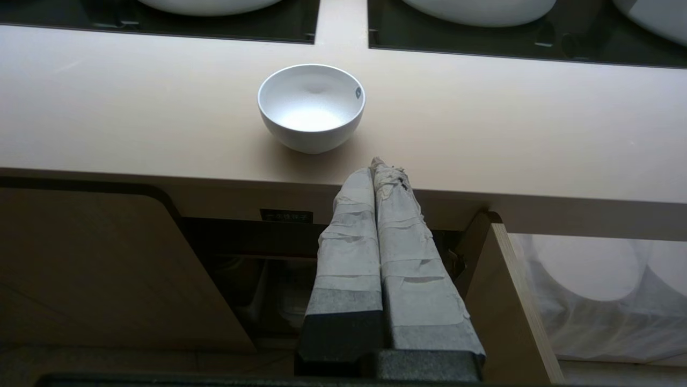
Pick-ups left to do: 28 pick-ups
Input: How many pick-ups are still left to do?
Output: There are 28 pick-ups left to do.
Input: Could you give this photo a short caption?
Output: A robot gripper with wrapped fingers reaches toward a counter above an open cabinet.
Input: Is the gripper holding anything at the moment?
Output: No, nothing
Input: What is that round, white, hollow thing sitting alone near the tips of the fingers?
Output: It is a white bowl.
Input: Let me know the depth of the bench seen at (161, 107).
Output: Approx. 43.6 centimetres
